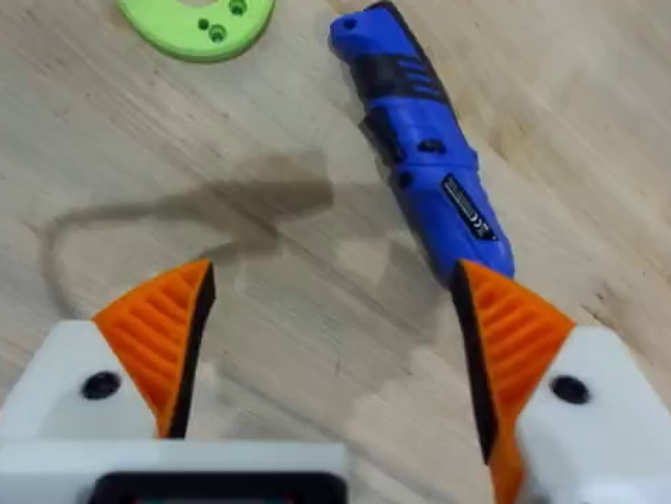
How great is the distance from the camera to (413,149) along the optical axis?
28.1cm

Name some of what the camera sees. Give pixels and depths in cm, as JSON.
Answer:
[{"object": "screwdriver", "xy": [422, 140], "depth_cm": 28.0}]

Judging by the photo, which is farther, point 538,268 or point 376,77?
point 538,268

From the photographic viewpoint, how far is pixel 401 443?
362mm

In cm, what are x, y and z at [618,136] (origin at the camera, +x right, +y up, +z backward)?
(20.7, 8.4, -37.6)

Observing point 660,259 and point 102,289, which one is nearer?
point 102,289

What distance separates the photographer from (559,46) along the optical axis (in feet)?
1.170

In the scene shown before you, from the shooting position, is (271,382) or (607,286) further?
(607,286)

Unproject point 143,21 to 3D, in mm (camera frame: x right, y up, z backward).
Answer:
(-104, 125, -272)

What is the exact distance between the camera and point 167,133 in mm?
300

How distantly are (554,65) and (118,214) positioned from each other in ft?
1.005

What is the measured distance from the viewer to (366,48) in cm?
28.7

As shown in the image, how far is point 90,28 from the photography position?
0.283 metres

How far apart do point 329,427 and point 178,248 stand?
15.6 centimetres

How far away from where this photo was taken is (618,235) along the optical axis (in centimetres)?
38.6

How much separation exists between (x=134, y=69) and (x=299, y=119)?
0.100 m

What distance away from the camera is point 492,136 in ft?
1.154

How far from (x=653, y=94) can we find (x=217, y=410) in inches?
15.07
